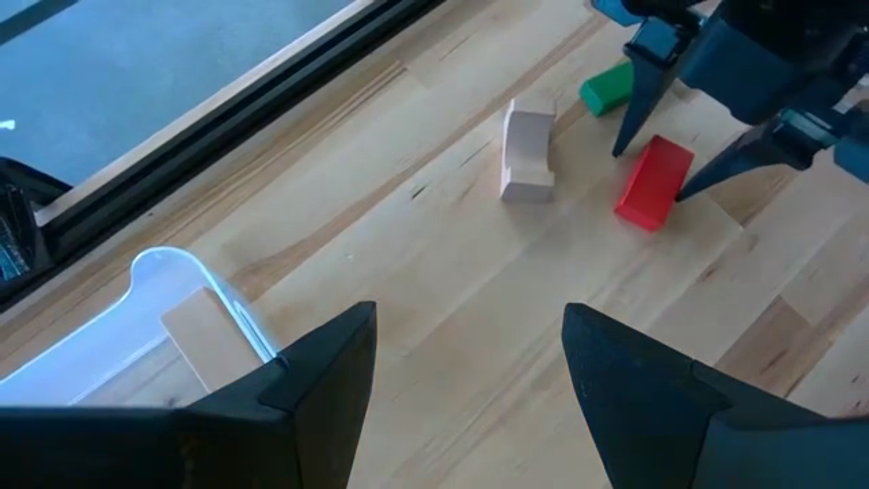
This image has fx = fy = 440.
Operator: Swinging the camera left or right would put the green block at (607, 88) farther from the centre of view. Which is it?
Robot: left
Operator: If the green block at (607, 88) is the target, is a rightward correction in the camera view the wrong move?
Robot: no
